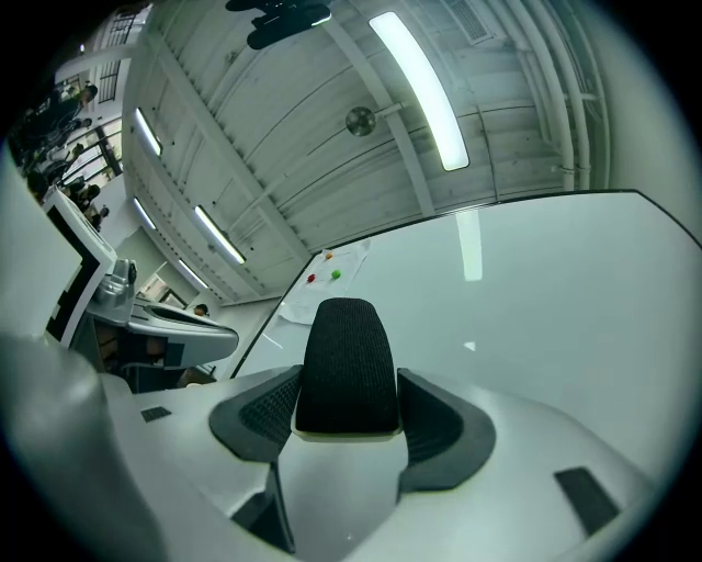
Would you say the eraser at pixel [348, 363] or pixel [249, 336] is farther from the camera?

pixel [249, 336]

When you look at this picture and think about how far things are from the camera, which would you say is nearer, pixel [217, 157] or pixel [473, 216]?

pixel [473, 216]

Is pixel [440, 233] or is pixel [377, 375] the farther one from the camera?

pixel [440, 233]

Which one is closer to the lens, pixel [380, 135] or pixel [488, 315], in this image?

pixel [488, 315]

